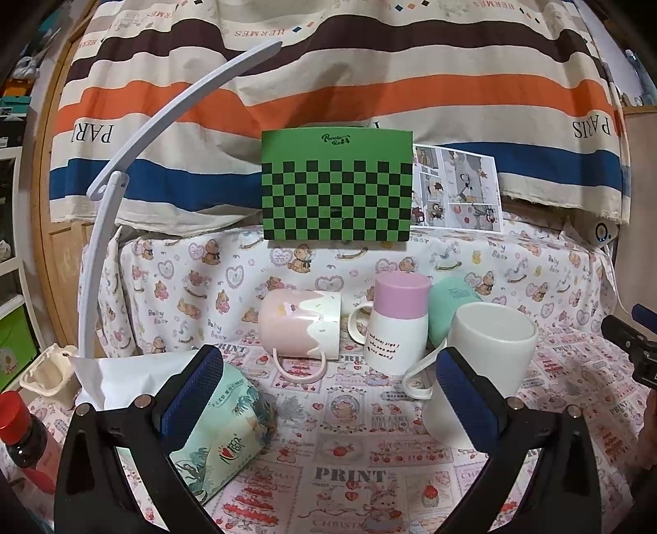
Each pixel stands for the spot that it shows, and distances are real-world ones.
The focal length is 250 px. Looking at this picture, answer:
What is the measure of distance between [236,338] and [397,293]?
9.18 inches

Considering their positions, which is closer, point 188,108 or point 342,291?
point 188,108

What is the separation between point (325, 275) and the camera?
320 millimetres

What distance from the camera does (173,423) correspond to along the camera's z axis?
0.061 meters

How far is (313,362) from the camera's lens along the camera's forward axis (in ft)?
0.953

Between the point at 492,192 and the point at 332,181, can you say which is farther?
the point at 492,192

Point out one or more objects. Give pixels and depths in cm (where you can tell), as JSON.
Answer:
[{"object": "green checkered box", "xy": [337, 189], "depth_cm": 27.3}, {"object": "mint green cup", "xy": [450, 306], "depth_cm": 27.3}, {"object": "pink-topped white cup", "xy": [398, 325], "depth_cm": 25.9}, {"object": "tissue pack", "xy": [222, 431], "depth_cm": 14.7}, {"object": "red-capped bottle", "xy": [21, 431]}]

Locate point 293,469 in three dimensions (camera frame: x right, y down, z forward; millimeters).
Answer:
(-26, 152, 152)

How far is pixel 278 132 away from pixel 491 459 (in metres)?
0.316

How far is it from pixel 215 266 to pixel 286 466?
0.897 ft

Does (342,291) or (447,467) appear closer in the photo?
(447,467)

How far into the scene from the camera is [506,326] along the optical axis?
151 mm

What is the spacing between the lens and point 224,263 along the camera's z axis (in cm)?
33.4

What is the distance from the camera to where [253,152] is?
337 mm

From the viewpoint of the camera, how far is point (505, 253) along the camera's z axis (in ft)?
0.983

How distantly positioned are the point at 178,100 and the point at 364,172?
20.6 centimetres

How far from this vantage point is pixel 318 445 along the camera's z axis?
17.8cm

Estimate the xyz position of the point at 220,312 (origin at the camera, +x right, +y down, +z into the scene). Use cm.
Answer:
(-15.4, 5.5, 34.0)
